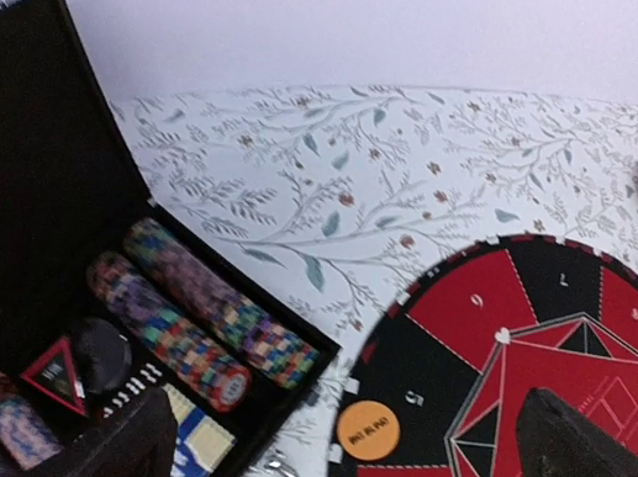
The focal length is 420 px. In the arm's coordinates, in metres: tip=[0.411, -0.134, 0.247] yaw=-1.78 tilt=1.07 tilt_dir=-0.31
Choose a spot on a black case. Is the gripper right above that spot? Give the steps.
Black case: at (49, 190)
Spot straight below the gripper: (291, 448)
Error right in the image ≈ -0.200 m
Error up in the image ≈ 0.149 m
Image right, in the arm's axes = (cos(yaw), sin(yaw)) = (cos(-1.78), sin(-1.78)) = (-0.208, -0.978)
Image up, in the arm's axes = (-sin(yaw), cos(yaw)) = (0.978, -0.208)
Move = error right * image right + error up * image up = -0.200 * (-0.208, -0.978) + 0.149 * (0.978, -0.208) = (0.187, 0.165) m
Target = tip + move = (0.411, -0.134) + (0.187, 0.165) = (0.598, 0.031) m
Distance to move = sqrt(0.187^2 + 0.165^2) = 0.249 m
Lined up (within 0.02 m)? 0.249 >= 0.02, so no
